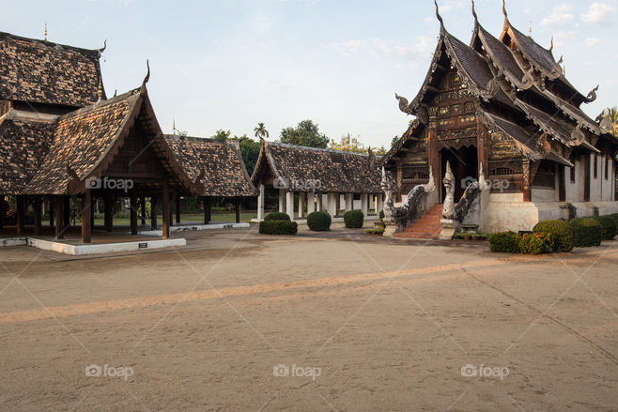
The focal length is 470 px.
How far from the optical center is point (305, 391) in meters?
4.47

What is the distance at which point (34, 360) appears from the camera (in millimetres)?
5184

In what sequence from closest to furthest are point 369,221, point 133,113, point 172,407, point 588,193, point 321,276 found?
point 172,407 < point 321,276 < point 133,113 < point 588,193 < point 369,221

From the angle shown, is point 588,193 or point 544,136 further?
point 588,193

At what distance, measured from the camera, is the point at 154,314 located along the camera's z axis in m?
7.25

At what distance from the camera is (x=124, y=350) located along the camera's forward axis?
18.2ft

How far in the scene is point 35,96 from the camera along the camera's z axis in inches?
876

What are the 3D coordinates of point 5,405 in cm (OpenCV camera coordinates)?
(-271, 178, 405)

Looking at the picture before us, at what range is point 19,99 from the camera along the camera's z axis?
21.6 meters

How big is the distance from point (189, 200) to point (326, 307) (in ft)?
144

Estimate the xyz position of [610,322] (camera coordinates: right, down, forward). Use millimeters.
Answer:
(4315, 1676, 7109)

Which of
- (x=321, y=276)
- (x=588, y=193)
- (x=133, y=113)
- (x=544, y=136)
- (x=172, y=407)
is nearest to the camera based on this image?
(x=172, y=407)

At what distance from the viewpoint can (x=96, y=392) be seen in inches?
171

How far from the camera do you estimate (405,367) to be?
5164 millimetres

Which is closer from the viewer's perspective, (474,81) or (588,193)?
(474,81)

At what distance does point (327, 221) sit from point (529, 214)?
9.37 meters

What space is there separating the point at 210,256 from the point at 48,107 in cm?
1460

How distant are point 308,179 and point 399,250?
17.7 m

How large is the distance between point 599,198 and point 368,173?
16.8 metres

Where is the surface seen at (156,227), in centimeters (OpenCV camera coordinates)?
(-831, 117, 2518)

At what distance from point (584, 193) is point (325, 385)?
2438 cm

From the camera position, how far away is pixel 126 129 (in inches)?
595

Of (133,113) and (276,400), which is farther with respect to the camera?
(133,113)
